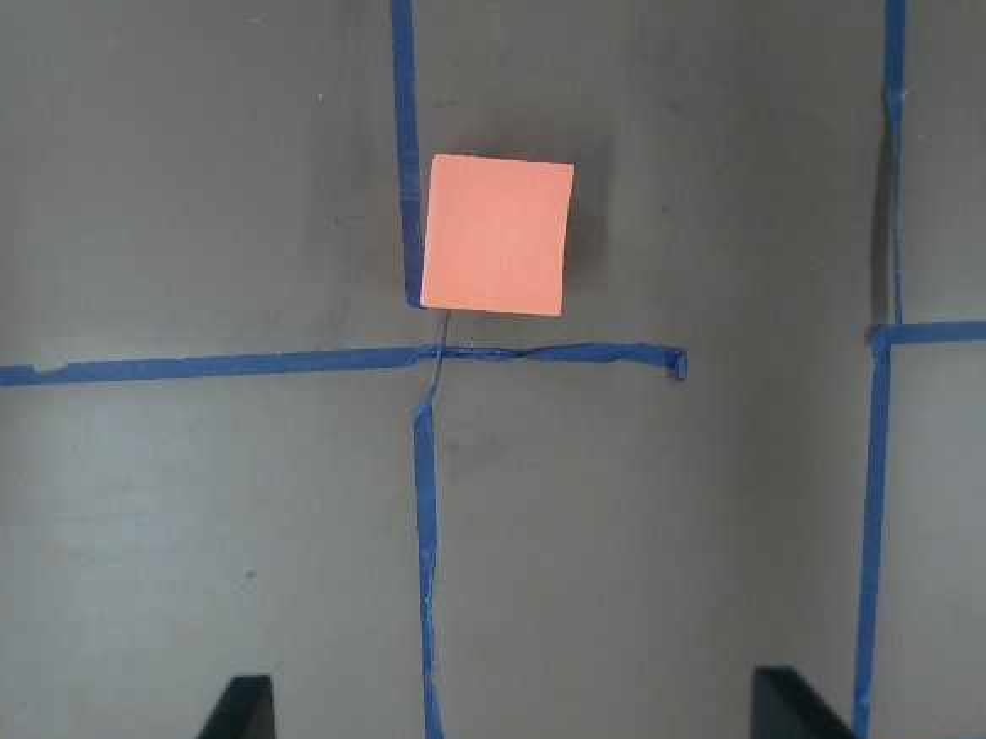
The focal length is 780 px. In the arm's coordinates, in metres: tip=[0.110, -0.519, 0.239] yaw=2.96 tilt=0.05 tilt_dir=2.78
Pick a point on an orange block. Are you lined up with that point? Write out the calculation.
Orange block: pixel (497, 211)
Where the gripper would land: (453, 467)
Offset right in the image ≈ 0.018 m
Offset up in the image ≈ 0.119 m
Image right, in the arm's axes = (cos(yaw), sin(yaw)) = (cos(2.96), sin(2.96)) = (-0.984, 0.181)
Image up, in the arm's axes = (-sin(yaw), cos(yaw)) = (-0.181, -0.984)
Move = offset right · image right + offset up · image up = 0.018 · (-0.984, 0.181) + 0.119 · (-0.181, -0.984) = (-0.039, -0.114) m
New position = tip + move = (0.110, -0.519) + (-0.039, -0.114) = (0.071, -0.633) m
Distance to move = √((-0.039)² + (-0.114)²) = 0.120 m
Lined up (within 0.02 m)? 0.120 ≥ 0.02, so no
